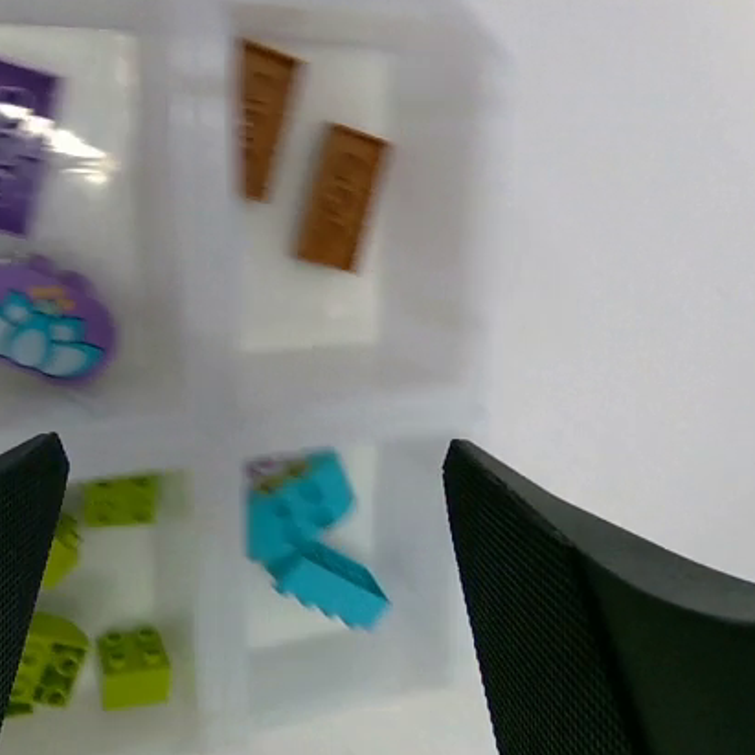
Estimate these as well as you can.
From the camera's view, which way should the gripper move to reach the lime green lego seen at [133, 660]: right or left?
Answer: left
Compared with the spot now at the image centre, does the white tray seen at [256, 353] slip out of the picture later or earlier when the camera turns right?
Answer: earlier
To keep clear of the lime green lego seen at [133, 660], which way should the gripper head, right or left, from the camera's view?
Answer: right
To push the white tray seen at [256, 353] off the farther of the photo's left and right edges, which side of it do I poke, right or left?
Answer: left
